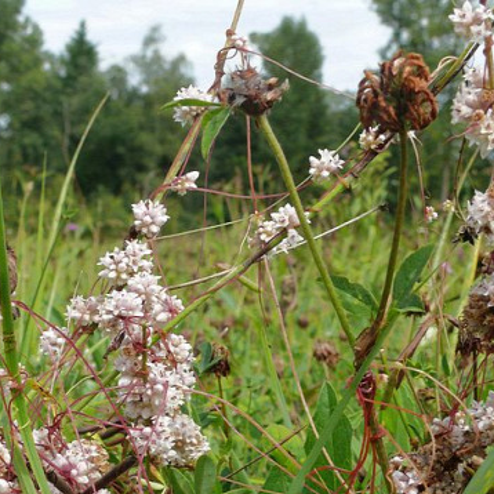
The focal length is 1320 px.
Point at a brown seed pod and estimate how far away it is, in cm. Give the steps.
Pixel: (398, 95)
Edge pixels: (363, 126), (427, 69)
Span in the image = sqrt((427 - 363)^2 + (126 - 69)^2) = 86 px
True span: about 2.1 cm
Distance from the camera = focal length * true span / span in the image = 1320 * 2.1 / 86 = 32.2 cm
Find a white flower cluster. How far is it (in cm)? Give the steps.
Pixel: (146, 347)
Edge pixels: (133, 206), (171, 462)
Span in the image = sqrt((171 - 133)^2 + (462 - 206)^2) = 259 px
True span: about 8.0 cm
Distance from the camera = focal length * true span / span in the image = 1320 * 8.0 / 259 = 40.8 cm
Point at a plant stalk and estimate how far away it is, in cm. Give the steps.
Pixel: (305, 224)
Edge pixels: (261, 116), (352, 345)
Span in the image = sqrt((352 - 261)^2 + (345 - 116)^2) = 246 px
True span: about 6.7 cm
Distance from the camera = focal length * true span / span in the image = 1320 * 6.7 / 246 = 36.0 cm
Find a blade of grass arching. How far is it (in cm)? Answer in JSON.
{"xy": [11, 362], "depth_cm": 37.3}
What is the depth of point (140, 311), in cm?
39.7
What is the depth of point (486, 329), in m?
0.402
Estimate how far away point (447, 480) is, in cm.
40.1
